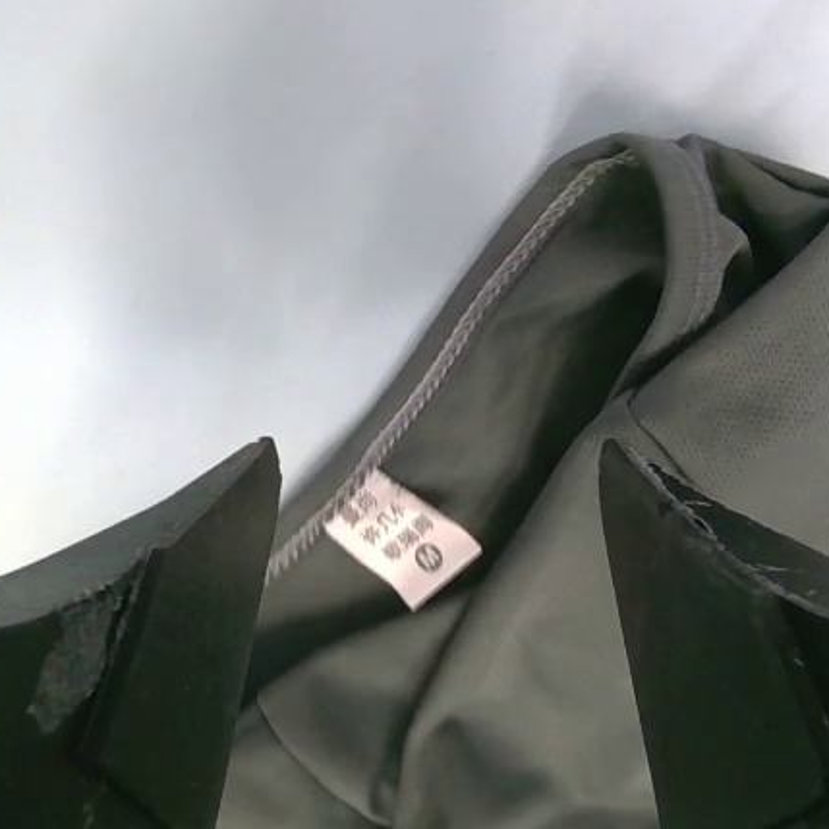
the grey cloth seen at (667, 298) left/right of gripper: right
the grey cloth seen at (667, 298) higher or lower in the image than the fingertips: higher
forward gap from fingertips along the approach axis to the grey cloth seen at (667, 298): 0.028 metres
